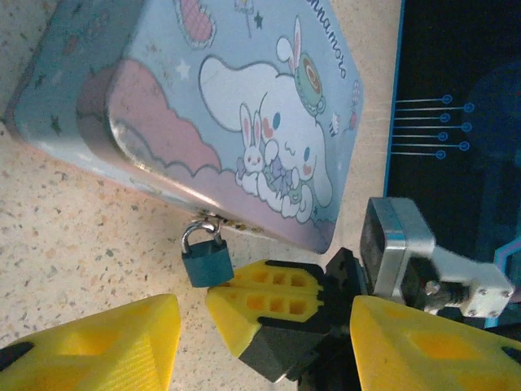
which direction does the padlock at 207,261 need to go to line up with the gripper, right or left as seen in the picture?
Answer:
right
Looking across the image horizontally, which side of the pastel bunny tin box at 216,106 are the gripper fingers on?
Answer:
right
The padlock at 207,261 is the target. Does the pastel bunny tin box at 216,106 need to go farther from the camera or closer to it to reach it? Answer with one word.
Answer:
farther
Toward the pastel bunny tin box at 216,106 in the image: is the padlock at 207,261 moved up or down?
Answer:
up
